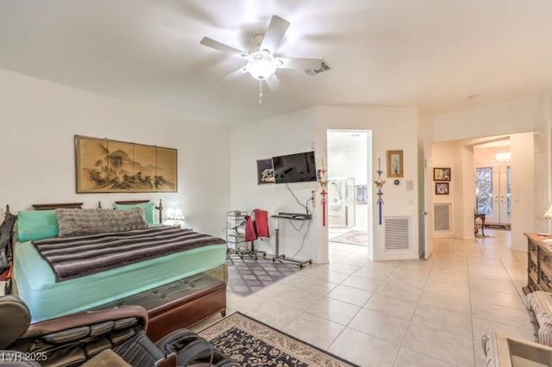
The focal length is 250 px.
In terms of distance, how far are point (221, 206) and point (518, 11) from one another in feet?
18.0

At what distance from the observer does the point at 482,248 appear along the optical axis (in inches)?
216

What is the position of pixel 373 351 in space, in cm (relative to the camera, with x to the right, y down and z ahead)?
(82, 142, 211)

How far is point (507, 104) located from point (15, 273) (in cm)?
739

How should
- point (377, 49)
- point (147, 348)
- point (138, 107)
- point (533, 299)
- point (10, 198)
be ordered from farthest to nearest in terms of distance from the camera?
point (138, 107) → point (10, 198) → point (377, 49) → point (533, 299) → point (147, 348)

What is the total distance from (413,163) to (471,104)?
148 cm

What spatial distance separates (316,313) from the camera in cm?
274

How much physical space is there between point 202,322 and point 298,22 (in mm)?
3083

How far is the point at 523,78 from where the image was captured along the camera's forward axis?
353 cm

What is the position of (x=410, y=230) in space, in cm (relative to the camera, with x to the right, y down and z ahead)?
(256, 90, 477)

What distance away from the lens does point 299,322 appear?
2553 mm

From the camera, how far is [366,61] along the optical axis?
2.99 meters

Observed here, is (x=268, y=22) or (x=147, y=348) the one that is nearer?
(x=147, y=348)

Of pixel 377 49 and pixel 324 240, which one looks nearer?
pixel 377 49

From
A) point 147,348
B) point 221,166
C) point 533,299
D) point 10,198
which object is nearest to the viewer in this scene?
point 147,348

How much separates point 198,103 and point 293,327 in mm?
3831

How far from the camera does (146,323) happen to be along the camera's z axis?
5.37 ft

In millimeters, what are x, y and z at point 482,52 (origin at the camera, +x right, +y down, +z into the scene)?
(2324, -1470, 2809)

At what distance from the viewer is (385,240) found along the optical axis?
4727 millimetres

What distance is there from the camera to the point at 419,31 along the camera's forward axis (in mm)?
2412

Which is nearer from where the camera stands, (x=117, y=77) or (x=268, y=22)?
(x=268, y=22)

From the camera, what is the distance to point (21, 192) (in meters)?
3.30

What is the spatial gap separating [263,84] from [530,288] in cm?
438
